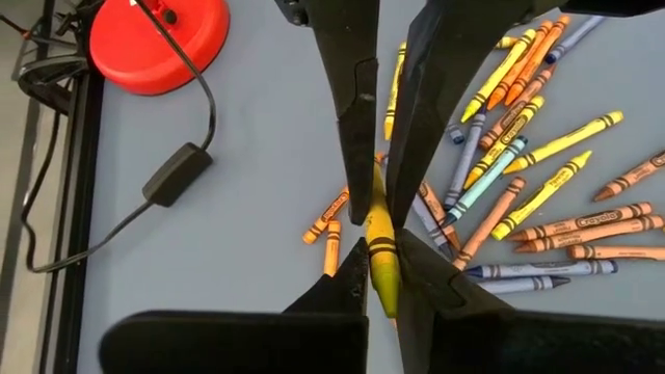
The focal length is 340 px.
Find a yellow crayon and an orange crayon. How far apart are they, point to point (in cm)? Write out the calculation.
Yellow crayon: at (576, 164), depth ≈ 23.3 cm
Orange crayon: at (636, 176), depth ≈ 22.3 cm
Difference in the image plane ≈ 3.4 cm
Depth difference = 23.3 - 22.3 = 1.0 cm
Total distance = √(difference in the image plane² + depth difference²) = √(3.4² + 1.0²) = 3.5 cm
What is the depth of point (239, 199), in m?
0.285
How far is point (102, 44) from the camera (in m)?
0.338
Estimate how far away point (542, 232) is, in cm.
22.5
